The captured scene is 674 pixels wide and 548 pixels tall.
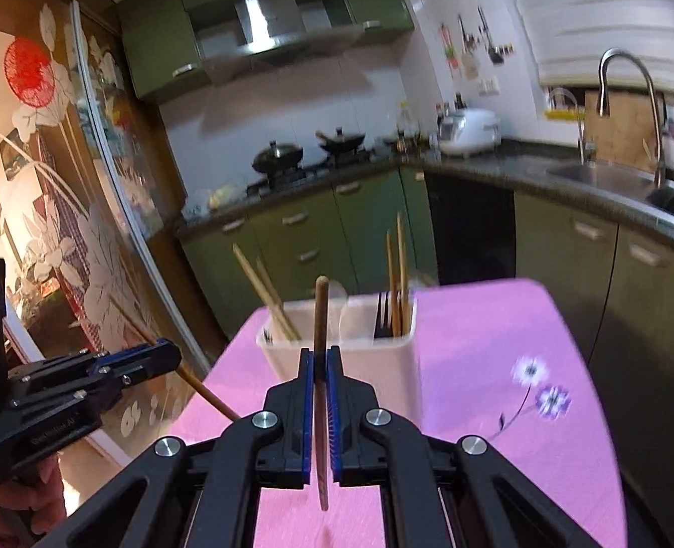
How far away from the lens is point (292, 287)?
178.8cm

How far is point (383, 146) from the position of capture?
198.3cm

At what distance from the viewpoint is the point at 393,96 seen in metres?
2.012

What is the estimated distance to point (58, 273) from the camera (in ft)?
1.805

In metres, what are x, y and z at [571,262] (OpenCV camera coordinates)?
(0.672, -0.039, 0.698)

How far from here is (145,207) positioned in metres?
1.299

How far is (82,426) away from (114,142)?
1476mm

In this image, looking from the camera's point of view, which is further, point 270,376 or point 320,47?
point 320,47

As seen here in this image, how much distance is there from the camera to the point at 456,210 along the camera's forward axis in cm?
126.5

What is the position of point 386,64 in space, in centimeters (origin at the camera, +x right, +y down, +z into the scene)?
(40.1, -156.5, 191.6)

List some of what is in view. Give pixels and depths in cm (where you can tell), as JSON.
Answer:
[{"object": "cream utensil holder", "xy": [382, 355], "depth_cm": 24.1}, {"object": "darker wooden chopstick", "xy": [319, 324]}, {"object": "glass sliding door", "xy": [66, 204]}]

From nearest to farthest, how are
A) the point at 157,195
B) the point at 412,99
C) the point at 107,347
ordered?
the point at 107,347 → the point at 157,195 → the point at 412,99

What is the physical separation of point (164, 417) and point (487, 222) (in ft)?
4.426

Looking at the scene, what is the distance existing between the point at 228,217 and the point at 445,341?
138.8 cm

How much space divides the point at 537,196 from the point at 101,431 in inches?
51.93

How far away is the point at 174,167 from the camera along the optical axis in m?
1.791

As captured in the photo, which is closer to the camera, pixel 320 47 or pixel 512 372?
pixel 512 372

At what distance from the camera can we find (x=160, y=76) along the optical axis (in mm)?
1276
